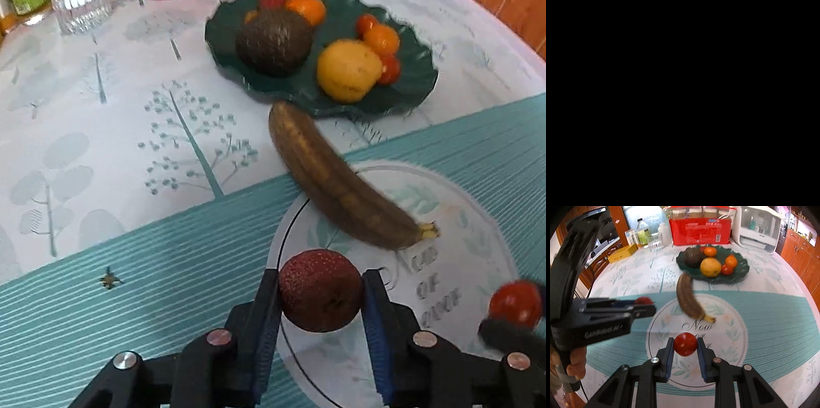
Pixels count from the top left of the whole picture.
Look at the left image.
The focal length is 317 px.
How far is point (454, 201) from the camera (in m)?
0.247
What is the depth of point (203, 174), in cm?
21.0
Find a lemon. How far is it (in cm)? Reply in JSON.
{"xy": [348, 69], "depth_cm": 23.1}
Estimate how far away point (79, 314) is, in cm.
14.4
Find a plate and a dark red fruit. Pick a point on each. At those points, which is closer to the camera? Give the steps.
Plate: pixel (421, 79), depth: about 29.3 cm
Dark red fruit: pixel (321, 296), depth: about 10.2 cm
Depths: 10.2 < 29.3
Closer to the camera: dark red fruit
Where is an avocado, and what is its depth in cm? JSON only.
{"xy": [273, 42], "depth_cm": 22.5}
